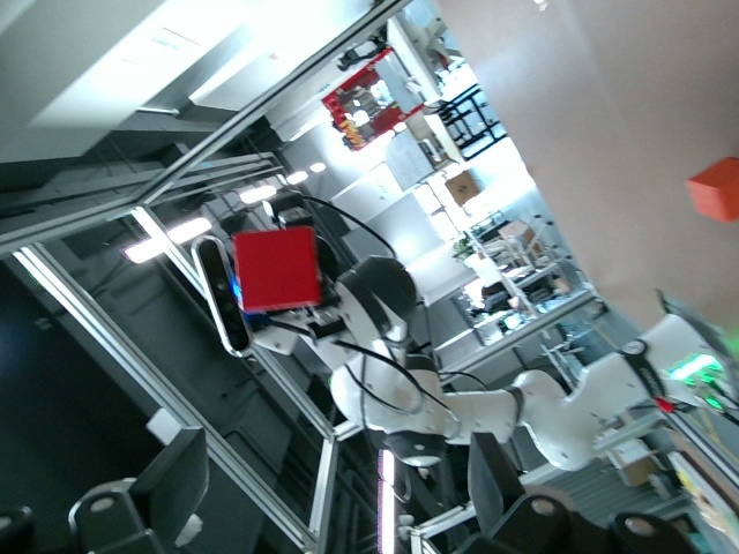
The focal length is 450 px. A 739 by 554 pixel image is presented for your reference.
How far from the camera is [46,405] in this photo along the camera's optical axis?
9.573 feet

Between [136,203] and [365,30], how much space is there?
0.970 metres

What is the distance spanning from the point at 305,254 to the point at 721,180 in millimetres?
477

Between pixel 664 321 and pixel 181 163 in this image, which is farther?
pixel 181 163

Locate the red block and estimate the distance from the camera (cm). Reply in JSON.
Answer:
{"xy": [277, 268], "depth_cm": 30.9}

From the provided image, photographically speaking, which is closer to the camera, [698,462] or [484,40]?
[484,40]

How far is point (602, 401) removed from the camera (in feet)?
2.859

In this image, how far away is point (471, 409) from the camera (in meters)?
0.840

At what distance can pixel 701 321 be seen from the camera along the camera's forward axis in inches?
34.02

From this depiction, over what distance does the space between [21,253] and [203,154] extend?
24.31 inches

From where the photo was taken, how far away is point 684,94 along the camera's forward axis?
521 millimetres

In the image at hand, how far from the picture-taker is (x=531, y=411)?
904 mm

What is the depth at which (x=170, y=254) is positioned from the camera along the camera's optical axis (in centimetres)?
164.2

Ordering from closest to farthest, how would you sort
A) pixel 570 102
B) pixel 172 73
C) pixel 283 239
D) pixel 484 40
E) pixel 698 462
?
pixel 283 239 < pixel 570 102 < pixel 484 40 < pixel 698 462 < pixel 172 73

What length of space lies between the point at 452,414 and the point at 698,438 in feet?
2.711

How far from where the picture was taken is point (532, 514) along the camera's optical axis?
102 mm

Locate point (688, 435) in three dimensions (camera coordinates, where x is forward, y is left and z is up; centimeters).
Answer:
(116.4, -83.2, -41.3)

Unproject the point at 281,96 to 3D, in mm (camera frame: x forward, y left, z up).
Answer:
(1369, 281, 562)

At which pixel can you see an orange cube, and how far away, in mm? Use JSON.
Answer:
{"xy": [716, 188], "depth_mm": 484}
